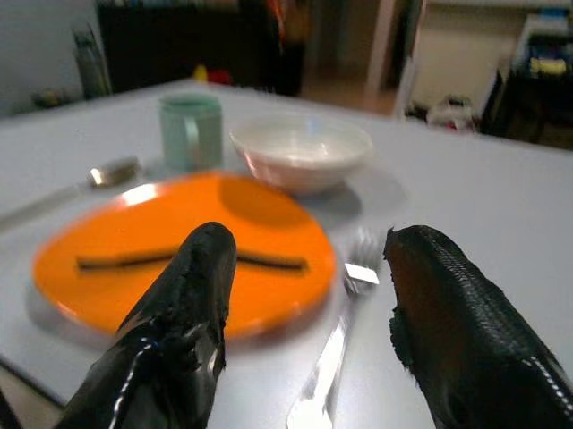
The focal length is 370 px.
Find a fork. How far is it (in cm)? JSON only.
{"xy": [311, 411], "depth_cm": 21.5}
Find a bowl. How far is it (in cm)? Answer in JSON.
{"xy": [325, 140], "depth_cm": 47.1}
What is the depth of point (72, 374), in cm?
22.4
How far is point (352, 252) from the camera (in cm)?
34.7
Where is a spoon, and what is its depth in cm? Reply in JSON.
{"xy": [116, 172], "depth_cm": 43.8}
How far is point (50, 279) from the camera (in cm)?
27.4
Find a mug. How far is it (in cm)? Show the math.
Position in the image: (192, 116)
Edge pixels: (161, 132), (221, 132)
Size in pixels = 221 − 161 = 60 px
Actual size ≈ 7.5 cm
Depth = focal length × actual size ÷ size in pixels = 370 × 7.5 ÷ 60 = 46.2 cm
